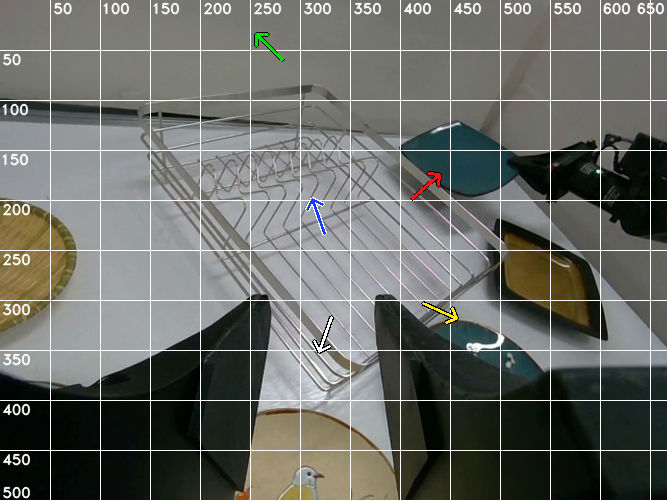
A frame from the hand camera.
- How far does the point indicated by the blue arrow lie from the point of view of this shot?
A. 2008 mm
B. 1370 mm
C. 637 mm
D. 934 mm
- C. 637 mm
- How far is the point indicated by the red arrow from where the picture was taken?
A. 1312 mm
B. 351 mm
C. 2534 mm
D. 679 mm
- D. 679 mm
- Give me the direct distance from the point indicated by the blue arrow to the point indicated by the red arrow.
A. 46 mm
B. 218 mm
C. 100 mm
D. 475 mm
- B. 218 mm
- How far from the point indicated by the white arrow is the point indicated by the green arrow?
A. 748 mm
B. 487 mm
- B. 487 mm
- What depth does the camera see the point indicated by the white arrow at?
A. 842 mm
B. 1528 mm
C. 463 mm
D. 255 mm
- C. 463 mm
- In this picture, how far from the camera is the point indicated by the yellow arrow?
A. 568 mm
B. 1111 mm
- A. 568 mm
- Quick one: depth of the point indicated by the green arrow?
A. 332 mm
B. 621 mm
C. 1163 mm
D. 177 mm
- B. 621 mm
